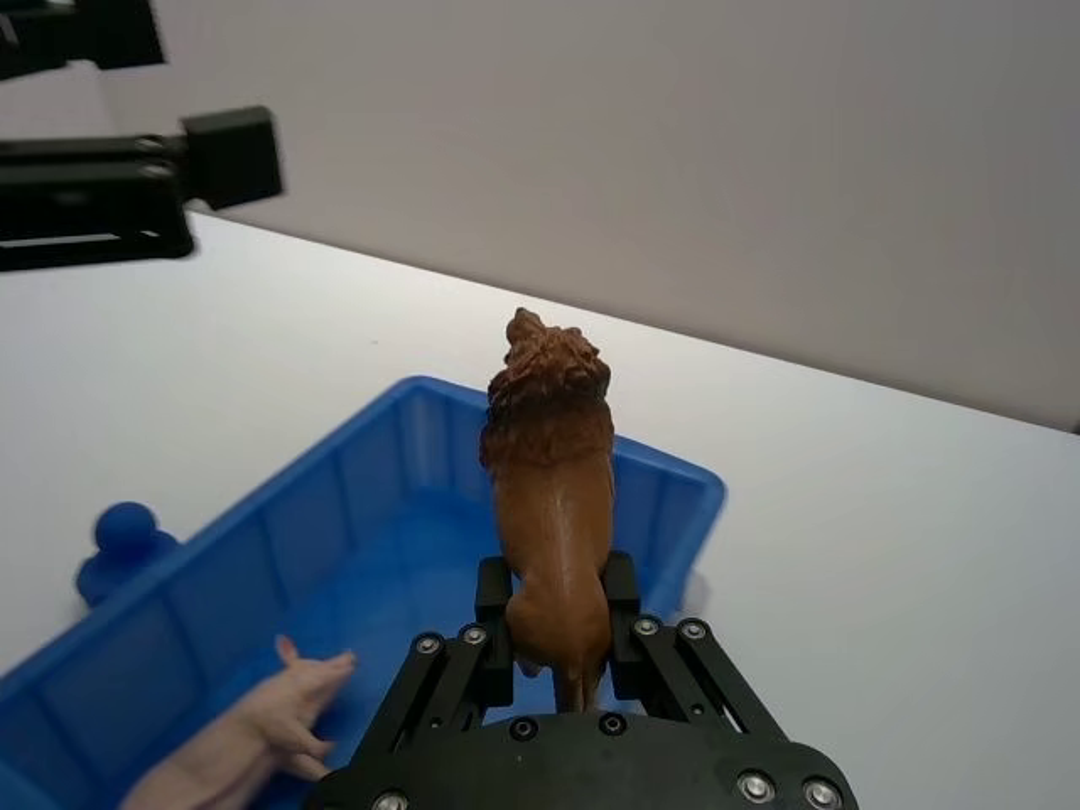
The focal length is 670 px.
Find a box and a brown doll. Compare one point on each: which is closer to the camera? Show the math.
Box: at (306, 540), depth ~ 30.6 cm
Brown doll: at (549, 458), depth ~ 16.2 cm
Comparison: 16.2 < 30.6
Answer: brown doll
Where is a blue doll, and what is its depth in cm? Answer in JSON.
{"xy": [127, 544], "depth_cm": 30.7}
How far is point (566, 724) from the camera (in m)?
0.11
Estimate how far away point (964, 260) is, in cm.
44.5
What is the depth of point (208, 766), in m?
0.23
